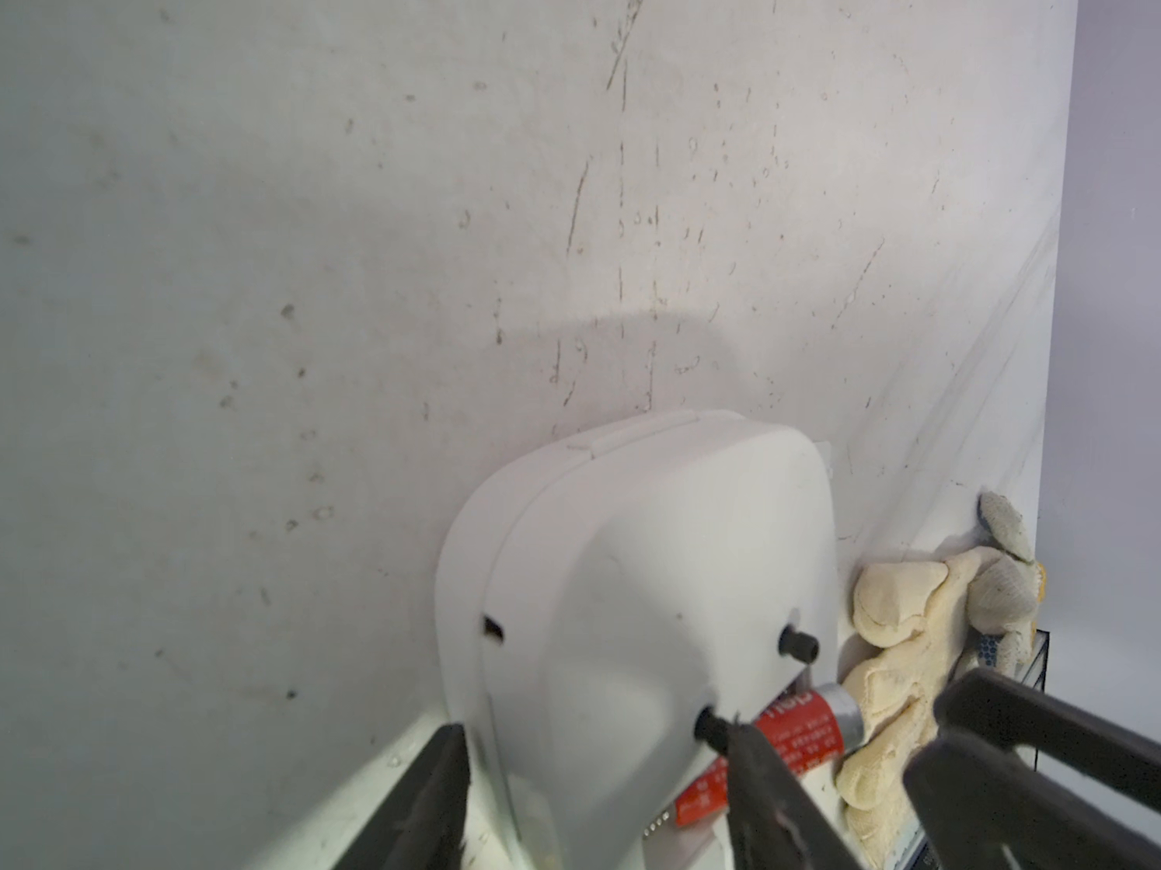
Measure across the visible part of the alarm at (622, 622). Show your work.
Real size ≈ 8.4 cm
Opposite edges: (491, 788), (780, 425)
Size in the image = √((780 - 491)² + (788 - 425)²) = 464 px
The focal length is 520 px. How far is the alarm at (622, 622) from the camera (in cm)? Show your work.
Distance = focal length × real size / size in the image = 520 × 8.4 / 464 = 9.4 cm
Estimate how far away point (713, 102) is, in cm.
14.3
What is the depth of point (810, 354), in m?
0.188
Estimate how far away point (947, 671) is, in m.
0.297
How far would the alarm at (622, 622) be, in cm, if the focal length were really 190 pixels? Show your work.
Distance = focal length × real size / size in the image = 190 × 8.4 / 464 = 3.4 cm
